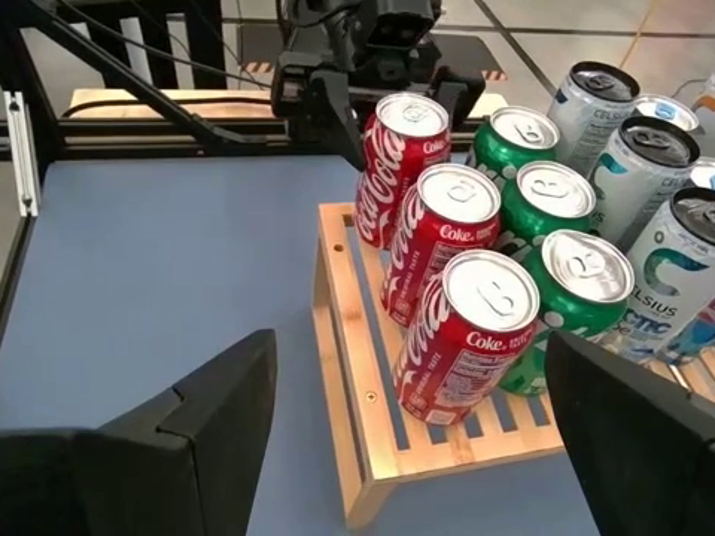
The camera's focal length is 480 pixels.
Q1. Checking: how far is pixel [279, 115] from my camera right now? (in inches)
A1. around 16.7 in

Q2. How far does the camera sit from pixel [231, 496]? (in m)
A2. around 0.078 m

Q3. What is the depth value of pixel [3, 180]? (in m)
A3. around 1.774 m

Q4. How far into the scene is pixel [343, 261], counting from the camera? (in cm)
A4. around 41.9 cm

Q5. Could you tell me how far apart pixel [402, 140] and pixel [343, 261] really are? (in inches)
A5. around 4.8 in

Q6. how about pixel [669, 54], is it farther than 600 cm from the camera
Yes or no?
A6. no

